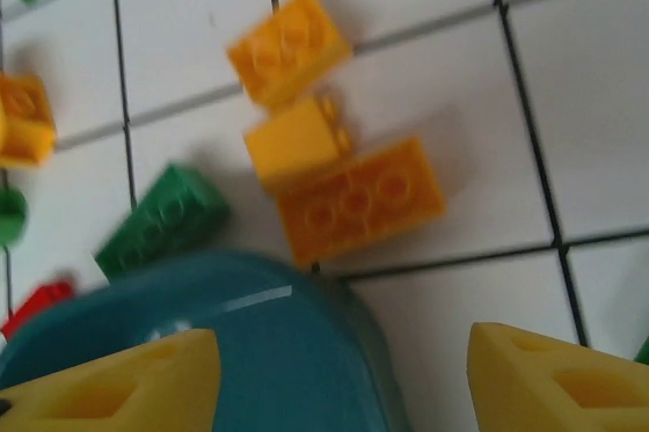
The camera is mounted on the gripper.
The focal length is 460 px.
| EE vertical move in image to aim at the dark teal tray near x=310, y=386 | Down |
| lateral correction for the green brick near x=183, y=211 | Left |
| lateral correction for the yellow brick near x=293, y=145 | 1.9 cm left |
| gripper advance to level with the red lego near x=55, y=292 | 12.4 cm |
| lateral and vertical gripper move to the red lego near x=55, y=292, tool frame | 15.1 cm left / 9.0 cm down |
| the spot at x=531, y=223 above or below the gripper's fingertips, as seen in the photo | Above |
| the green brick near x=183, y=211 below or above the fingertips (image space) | Above |
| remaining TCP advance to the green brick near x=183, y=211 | 11.1 cm |
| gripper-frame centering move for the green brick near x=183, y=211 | 6.9 cm left / 3.2 cm down |
